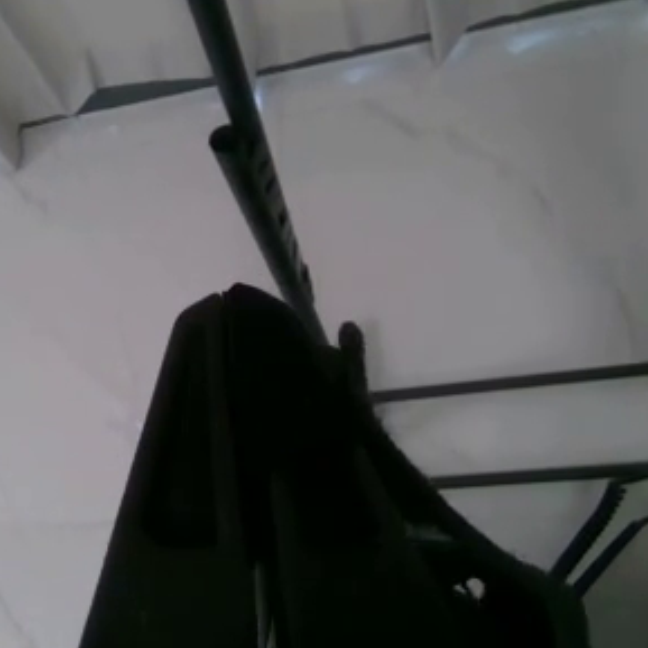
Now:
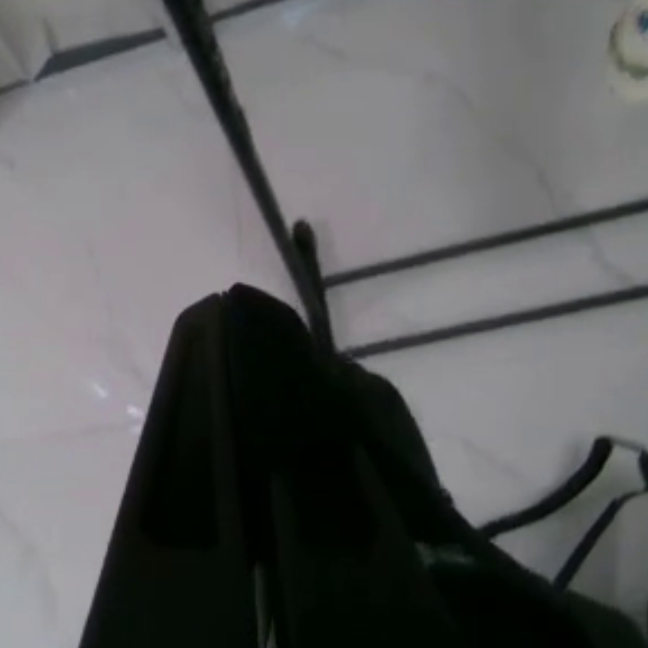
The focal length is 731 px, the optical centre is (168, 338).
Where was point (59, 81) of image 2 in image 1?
[101, 118]
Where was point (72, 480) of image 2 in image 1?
[81, 581]
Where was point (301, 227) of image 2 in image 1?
[349, 330]
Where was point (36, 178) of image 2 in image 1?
[68, 228]
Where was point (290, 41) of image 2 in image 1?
[354, 106]
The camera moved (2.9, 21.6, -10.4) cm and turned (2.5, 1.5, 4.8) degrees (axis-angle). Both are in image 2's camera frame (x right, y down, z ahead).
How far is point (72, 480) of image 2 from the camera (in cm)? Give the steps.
In image 1: (81, 581)
Lens distortion: small
Corrected for the turn = (81, 581) rotated by (-2.5, -1.5, -4.8) degrees = (82, 625)
Shift in y = 625 - 480 = 145 px
Pixels from centre = 625 - 338 = 287 px
Depth = (focal length × move down - pixels from centre × move ahead) / shift = (731 × 21.6 - 287 × (-10.4)) / 145 = (15789.6 - (-2984.8)) / 145 = 18774.4 / 145 = 129.5 cm
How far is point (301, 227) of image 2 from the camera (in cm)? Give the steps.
In image 1: (349, 330)
Lens distortion: small
Corrected for the turn = (349, 330) rotated by (-2.5, -1.5, -4.8) degrees = (329, 348)
Shift in y = 348 - 227 = 121 px
Pixels from centre = 348 - 338 = 10 px
Depth = (focal length × move down - pixels from centre × move ahead) / shift = (731 × 21.6 - 10 × (-10.4)) / 121 = (15789.6 - (-104)) / 121 = 15893.6 / 121 = 131.4 cm
